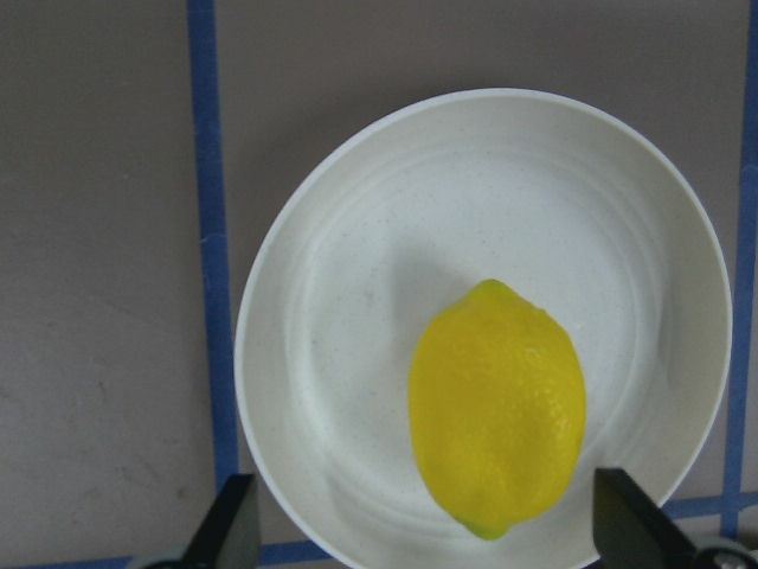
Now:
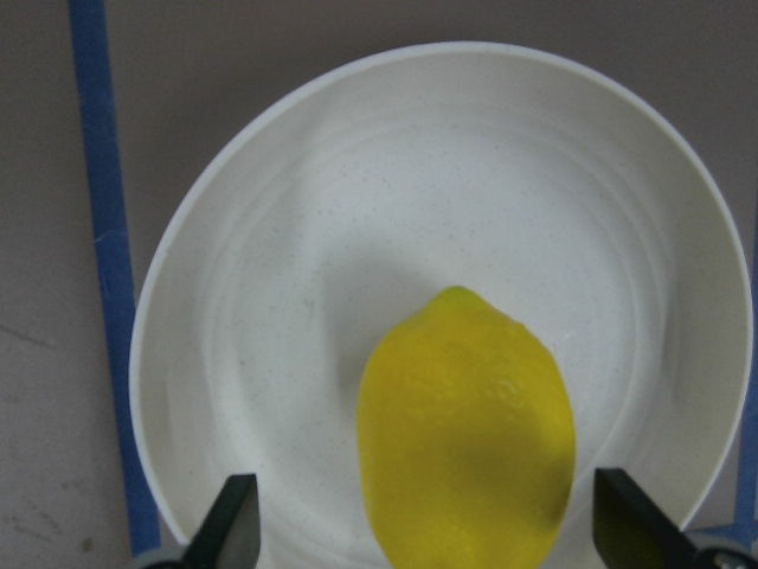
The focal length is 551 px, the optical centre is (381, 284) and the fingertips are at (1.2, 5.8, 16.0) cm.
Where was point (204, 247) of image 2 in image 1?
[290, 246]
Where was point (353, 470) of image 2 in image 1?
[400, 434]
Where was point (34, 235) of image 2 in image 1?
[154, 236]
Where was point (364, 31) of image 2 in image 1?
[419, 77]
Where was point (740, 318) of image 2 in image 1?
[722, 312]
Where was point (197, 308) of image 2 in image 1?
[281, 297]
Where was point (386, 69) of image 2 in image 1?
[438, 109]
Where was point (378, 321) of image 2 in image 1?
[423, 310]
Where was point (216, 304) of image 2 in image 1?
[296, 293]
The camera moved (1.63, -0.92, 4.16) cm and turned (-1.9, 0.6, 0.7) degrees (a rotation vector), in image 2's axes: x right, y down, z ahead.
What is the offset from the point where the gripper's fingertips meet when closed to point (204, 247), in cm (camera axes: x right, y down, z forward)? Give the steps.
Match in image 1: (290, 246)
Lens distortion: small
With the camera's turn undone = (290, 246) rotated by (1.9, -0.6, -0.7) degrees = (283, 229)
Parallax in x = 283 - 204 = 79 px
Pixels from centre = 283 - 381 = -98 px
Depth = (focal length × move right - pixels from centre × move ahead) / parallax = (551 × 1.63 - (-98) × 4.16) / 79 = (898.13 - (-407.68)) / 79 = 1305.81 / 79 = 16.5 cm
Right of the camera = (x - centre x) × depth / focal length = (204 - 381) × 16.5 / 551 = -5.3 cm
Down from the camera = (y - centre y) × depth / focal length = (247 - 284) × 16.5 / 551 = -1.1 cm
Offset = (right, down, depth) - fingertips = (-5.3, -1.1, 16.5) - (1.2, 5.8, 16.0) = (-6.5, -6.9, 0.5) cm
Is that point where the fingertips would close? no
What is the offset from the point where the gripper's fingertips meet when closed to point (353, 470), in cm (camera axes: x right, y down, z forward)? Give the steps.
Match in image 1: (400, 434)
Lens distortion: small
With the camera's turn undone = (400, 434) rotated by (1.9, -0.6, -0.7) degrees = (396, 414)
Parallax in y = 414 - 470 = -56 px
Pixels from centre = 414 - 284 = 130 px
Depth = (focal length × move down - pixels from centre × move ahead) / parallax = (551 × (-0.92) - 130 × 4.16) / (-56) = (-506.92 - 540.8) / (-56) = -1047.72 / (-56) = 18.7 cm
Right of the camera = (x - centre x) × depth / focal length = (353 - 381) × 18.7 / 551 = -1.0 cm
Down from the camera = (y - centre y) × depth / focal length = (470 - 284) × 18.7 / 551 = 6.3 cm
Offset = (right, down, depth) - fingertips = (-1.0, 6.3, 18.7) - (1.2, 5.8, 16.0) = (-2.2, 0.5, 2.7) cm
Is that point where the fingertips would close? no
